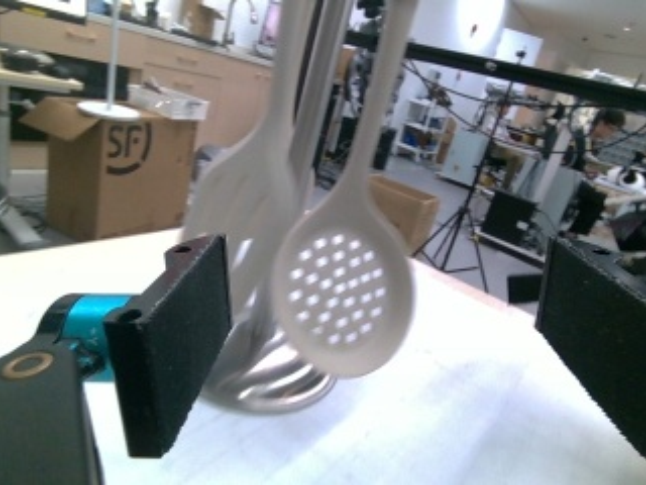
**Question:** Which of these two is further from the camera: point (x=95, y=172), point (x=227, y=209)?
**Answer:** point (x=95, y=172)

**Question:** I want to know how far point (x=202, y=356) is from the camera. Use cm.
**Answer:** 8.8 cm

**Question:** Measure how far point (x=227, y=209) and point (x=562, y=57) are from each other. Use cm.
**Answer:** 483.8 cm

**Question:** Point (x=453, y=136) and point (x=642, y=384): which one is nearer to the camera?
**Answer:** point (x=642, y=384)

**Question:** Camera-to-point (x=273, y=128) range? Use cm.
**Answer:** 26.1 cm

